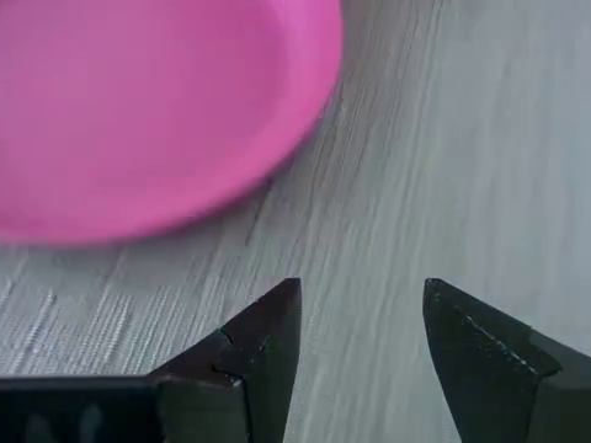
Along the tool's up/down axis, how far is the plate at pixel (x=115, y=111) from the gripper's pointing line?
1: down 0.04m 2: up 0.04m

2

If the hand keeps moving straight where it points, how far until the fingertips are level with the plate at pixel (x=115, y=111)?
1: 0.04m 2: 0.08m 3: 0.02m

2

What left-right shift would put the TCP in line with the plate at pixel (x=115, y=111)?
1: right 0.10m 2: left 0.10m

2

